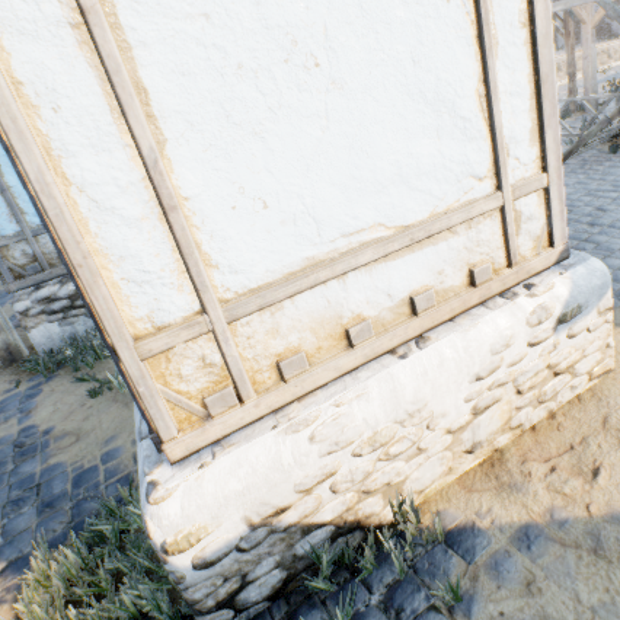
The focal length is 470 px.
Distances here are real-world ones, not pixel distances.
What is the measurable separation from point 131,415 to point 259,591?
277 centimetres

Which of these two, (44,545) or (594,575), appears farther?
(44,545)

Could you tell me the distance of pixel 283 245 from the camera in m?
2.50

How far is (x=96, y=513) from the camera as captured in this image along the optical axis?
13.3ft

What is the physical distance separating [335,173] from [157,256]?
99 centimetres

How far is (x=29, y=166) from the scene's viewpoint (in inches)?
77.5

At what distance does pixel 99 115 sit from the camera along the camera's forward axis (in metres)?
2.01

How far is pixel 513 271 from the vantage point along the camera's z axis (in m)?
3.11

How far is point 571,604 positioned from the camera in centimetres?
238

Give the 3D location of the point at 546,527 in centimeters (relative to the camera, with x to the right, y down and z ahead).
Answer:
(139, 126, 273)

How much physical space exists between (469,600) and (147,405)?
1.95 metres

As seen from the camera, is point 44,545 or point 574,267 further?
point 44,545

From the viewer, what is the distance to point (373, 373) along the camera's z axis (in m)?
2.81

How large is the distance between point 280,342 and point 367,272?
25.4 inches

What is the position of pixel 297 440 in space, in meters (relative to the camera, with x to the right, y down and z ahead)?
(-0.05, 0.69, 2.65)

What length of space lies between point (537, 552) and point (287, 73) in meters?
2.90

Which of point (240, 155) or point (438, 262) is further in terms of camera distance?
point (438, 262)

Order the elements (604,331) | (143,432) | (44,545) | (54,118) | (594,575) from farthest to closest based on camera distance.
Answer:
(44,545) → (604,331) → (143,432) → (594,575) → (54,118)

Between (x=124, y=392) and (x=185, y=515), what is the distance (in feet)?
11.1

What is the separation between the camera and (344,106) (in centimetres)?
235

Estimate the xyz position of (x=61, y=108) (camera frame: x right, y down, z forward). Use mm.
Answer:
(-1005, -836, 1960)

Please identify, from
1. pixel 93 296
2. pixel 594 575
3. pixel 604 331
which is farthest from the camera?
pixel 604 331

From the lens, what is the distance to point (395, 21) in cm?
228
